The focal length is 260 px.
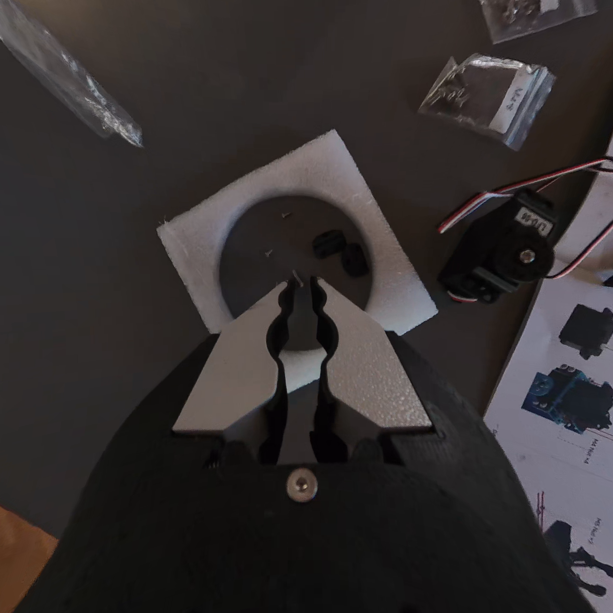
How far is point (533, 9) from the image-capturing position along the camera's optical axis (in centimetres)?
15.0

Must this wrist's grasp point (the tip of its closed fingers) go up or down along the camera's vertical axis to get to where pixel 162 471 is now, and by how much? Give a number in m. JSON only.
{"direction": "down", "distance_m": 0.049}

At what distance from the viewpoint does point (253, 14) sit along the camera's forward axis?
159 millimetres

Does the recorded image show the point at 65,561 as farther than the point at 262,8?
No

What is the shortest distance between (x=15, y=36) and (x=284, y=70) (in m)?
0.122

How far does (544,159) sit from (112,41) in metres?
0.274

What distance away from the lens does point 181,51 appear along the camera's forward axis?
0.161 metres

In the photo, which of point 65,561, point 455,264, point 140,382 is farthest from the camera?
point 140,382

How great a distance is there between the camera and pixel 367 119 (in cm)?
15.5

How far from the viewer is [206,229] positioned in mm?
147

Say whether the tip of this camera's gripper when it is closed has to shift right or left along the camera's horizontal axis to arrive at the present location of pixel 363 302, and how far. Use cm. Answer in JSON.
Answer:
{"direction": "right", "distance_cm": 3.5}

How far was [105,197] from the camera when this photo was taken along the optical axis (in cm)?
16.2

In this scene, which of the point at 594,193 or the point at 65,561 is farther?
the point at 594,193

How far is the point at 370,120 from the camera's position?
0.155 m

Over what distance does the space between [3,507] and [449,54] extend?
38.8 centimetres

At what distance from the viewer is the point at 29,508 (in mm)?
159

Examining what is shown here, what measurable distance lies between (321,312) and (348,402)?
0.143ft

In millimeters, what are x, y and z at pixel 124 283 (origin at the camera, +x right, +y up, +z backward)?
(-113, 15, -160)

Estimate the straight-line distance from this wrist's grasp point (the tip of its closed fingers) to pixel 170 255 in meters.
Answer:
0.078

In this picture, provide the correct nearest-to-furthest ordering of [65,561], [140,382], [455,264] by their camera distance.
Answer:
1. [65,561]
2. [455,264]
3. [140,382]

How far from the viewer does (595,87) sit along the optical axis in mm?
148

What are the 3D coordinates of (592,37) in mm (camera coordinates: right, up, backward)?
(165, 156, -149)

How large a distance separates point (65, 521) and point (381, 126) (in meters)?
0.308

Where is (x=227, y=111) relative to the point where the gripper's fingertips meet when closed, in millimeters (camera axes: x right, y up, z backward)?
(-47, 107, -6)

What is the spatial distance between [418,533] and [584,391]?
0.556 ft

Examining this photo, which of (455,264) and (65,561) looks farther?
(455,264)

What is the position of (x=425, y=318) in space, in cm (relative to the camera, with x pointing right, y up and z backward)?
(6.4, -0.6, -13.8)
